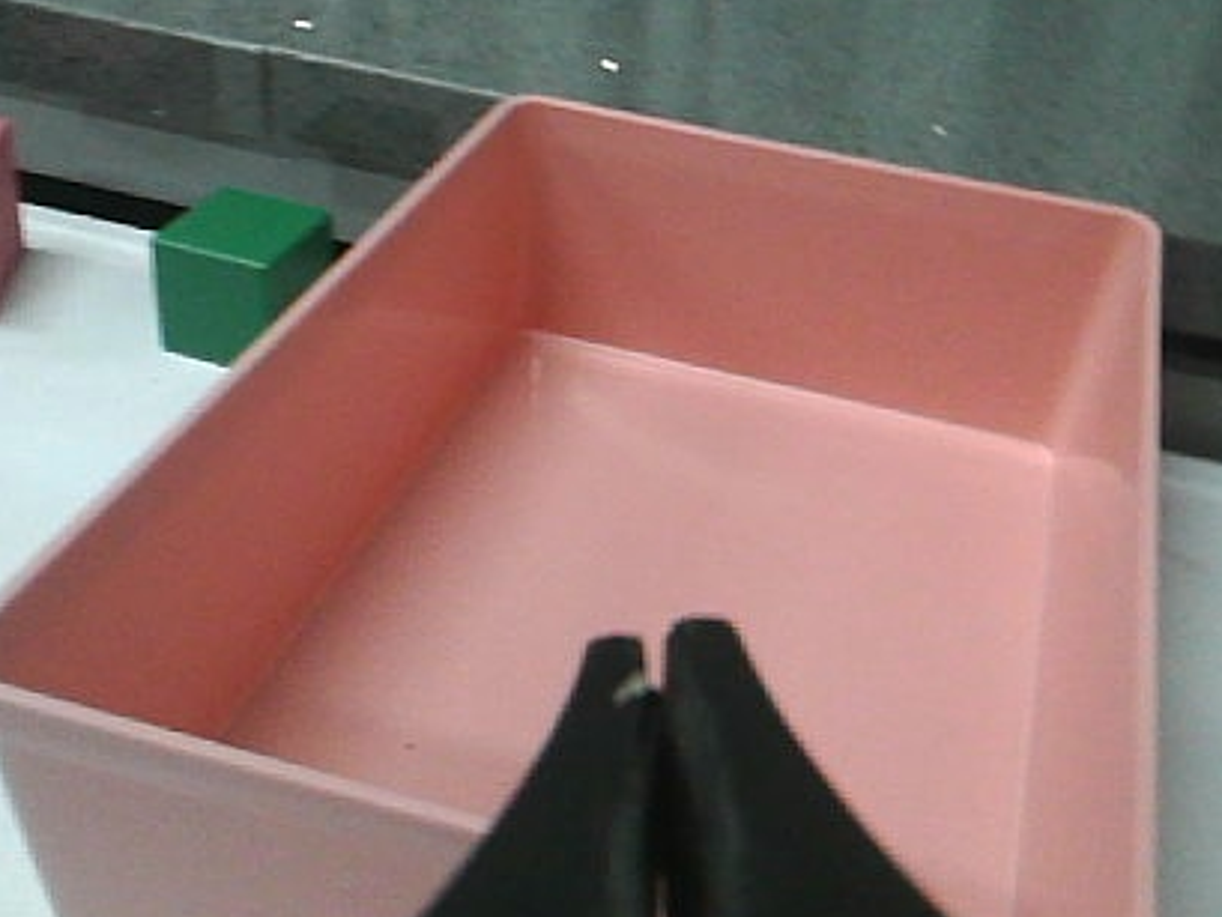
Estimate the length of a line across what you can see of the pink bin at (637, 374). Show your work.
Physical size ≈ 25.6 cm
Edge pixels: (37, 563), (1151, 563)
Size in the image = 1151 − 37 = 1114 px
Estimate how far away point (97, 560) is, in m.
0.334
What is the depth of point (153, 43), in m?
0.588
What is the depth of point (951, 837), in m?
0.399
